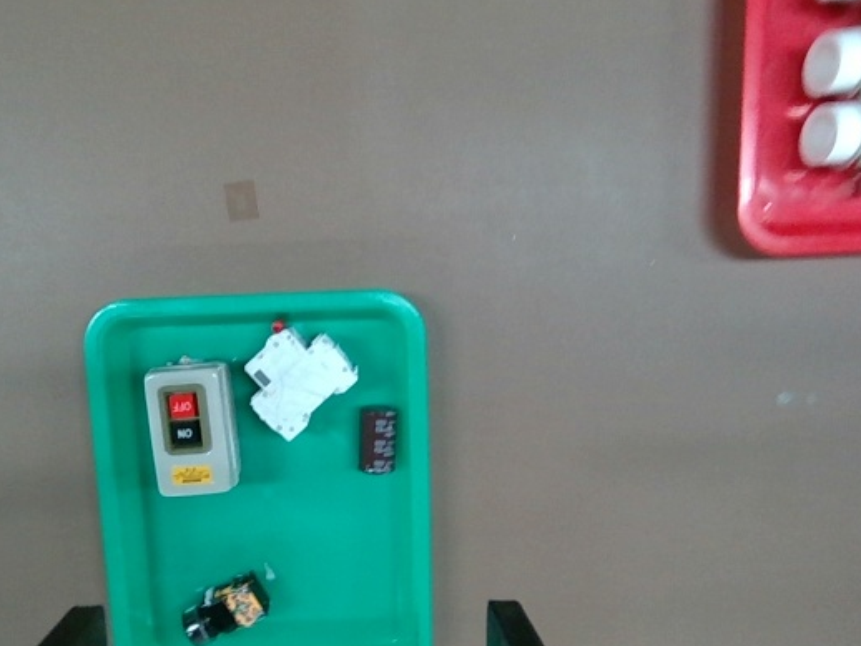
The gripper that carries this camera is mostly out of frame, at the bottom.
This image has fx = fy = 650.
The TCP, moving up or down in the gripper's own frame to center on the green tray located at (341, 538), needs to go 11 centimetres down.
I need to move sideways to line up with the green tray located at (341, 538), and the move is 1 centimetre to the right.
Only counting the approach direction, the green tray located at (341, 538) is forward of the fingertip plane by 37 centimetres.
